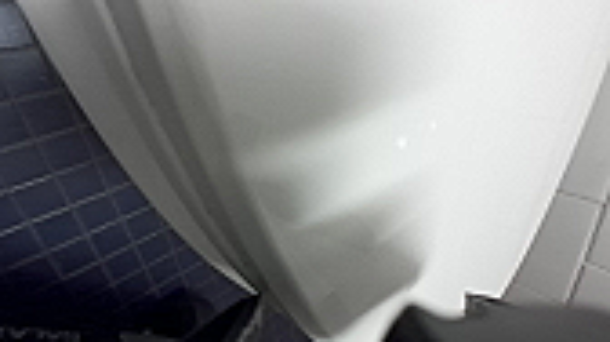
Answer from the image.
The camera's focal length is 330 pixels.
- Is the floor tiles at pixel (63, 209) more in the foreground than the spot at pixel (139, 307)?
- Yes
